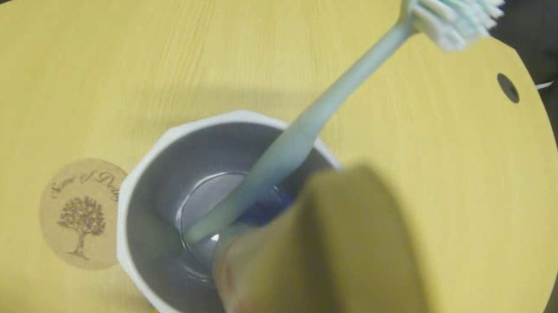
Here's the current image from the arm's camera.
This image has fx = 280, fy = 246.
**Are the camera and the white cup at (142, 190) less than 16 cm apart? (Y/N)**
Y

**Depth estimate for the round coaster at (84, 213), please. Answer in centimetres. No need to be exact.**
It's roughly 16 cm from the lens.

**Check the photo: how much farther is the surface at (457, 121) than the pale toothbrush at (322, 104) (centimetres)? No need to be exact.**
Close to 16 cm.

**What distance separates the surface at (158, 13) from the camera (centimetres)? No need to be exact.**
Its depth is about 24 cm.

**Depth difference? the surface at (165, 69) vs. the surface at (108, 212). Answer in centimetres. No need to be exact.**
The surface at (165, 69) is 5 cm farther back.

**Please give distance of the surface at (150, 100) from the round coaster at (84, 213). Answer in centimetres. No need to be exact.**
roughly 11 cm

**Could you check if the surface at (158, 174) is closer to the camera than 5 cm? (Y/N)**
N

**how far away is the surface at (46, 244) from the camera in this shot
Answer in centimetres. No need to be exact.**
It's 15 cm away.

